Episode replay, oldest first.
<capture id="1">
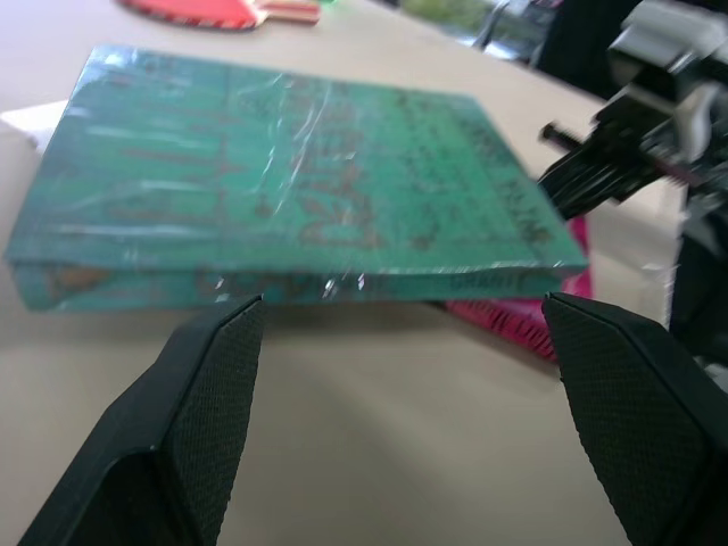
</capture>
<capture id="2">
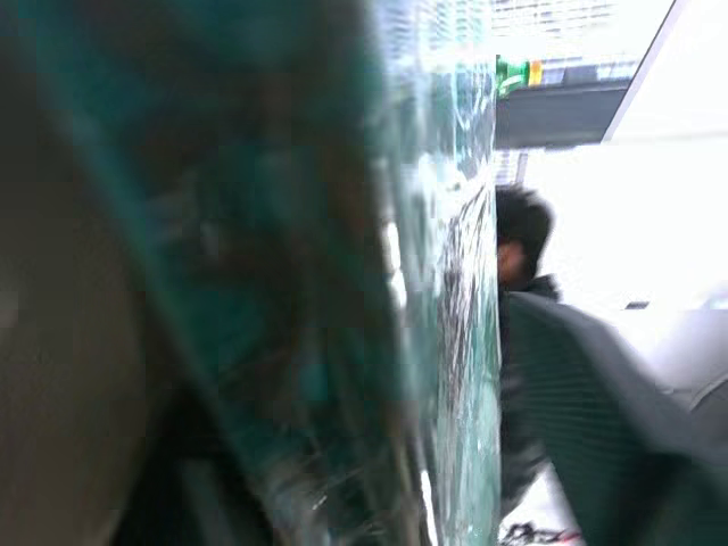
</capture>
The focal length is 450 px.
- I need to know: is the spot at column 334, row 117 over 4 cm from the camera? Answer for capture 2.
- Yes.
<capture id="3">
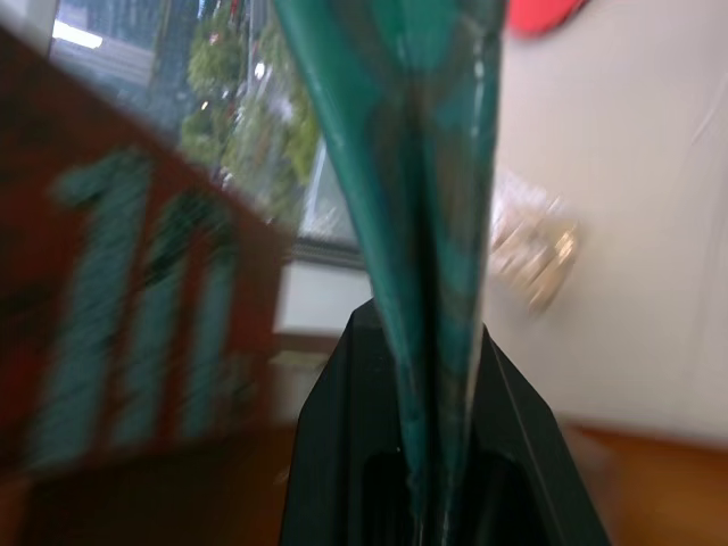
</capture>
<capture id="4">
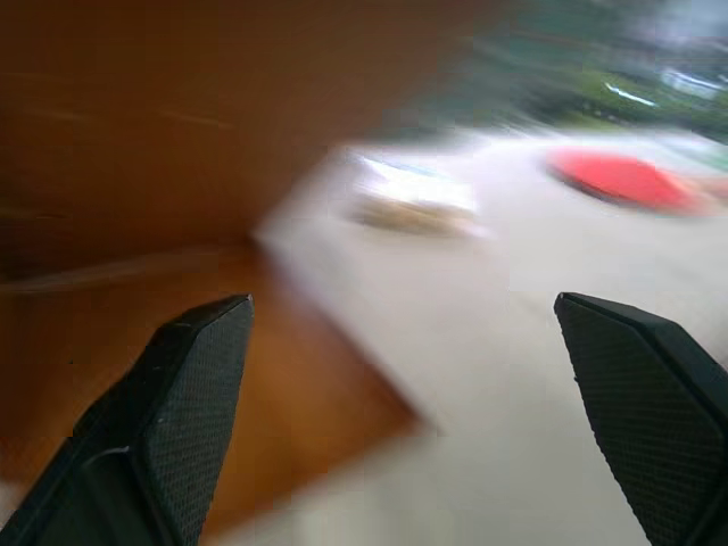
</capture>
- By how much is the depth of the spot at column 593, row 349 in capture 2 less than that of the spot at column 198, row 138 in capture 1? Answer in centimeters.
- 13.6 cm.
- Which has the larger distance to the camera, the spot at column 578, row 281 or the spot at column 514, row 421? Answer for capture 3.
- The spot at column 578, row 281.
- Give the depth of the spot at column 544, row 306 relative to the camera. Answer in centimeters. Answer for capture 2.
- 8.6 cm.
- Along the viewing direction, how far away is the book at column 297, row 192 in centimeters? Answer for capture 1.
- 19.6 cm.
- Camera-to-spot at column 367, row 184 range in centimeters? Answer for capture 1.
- 21.3 cm.
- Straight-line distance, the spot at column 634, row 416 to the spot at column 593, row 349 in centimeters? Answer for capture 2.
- 1.2 cm.
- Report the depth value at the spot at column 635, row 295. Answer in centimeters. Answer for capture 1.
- 28.0 cm.
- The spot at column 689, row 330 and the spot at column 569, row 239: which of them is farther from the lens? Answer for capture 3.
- The spot at column 569, row 239.
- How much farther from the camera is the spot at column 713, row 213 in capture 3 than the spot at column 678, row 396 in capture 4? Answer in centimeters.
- 23.4 cm.
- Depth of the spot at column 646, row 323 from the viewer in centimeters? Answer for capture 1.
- 7.4 cm.
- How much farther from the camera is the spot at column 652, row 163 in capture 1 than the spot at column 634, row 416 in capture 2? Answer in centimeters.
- 19.8 cm.
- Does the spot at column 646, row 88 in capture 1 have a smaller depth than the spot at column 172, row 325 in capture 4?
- No.
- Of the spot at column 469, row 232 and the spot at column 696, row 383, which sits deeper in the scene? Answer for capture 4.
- The spot at column 469, row 232.
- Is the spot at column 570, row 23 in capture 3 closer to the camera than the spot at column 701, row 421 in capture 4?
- No.
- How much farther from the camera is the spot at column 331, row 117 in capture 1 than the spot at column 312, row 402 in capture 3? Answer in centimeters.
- 18.2 cm.
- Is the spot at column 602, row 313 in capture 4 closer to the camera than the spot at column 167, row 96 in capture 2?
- No.
